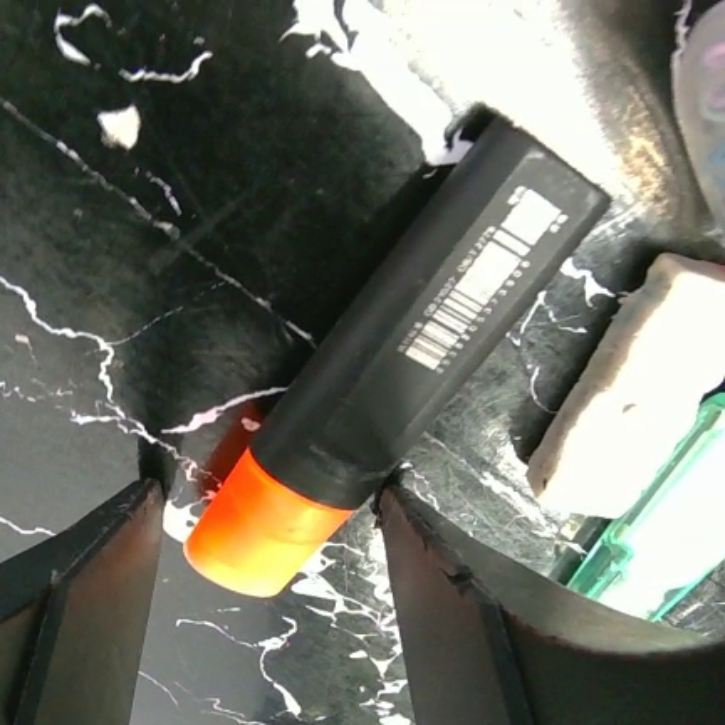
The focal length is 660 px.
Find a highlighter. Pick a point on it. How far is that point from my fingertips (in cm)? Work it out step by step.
Where the fingertips would meet: pixel (272, 494), depth: about 14.9 cm
Highlighter: pixel (511, 210), depth: about 10.2 cm
Ahead = object depth - fingertip depth = 10.2 - 14.9 = -4.7 cm
Right of the fingertips: about 3.8 cm
Down from the fingertips: about -5.0 cm
Total distance = sqrt(ahead^2 + right^2 + down^2) = sqrt((-4.7)^2 + 3.8^2 + (-5.0)^2) = 7.8 cm
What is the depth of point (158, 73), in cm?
10.0
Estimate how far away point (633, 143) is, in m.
0.10
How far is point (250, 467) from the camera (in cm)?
13.0
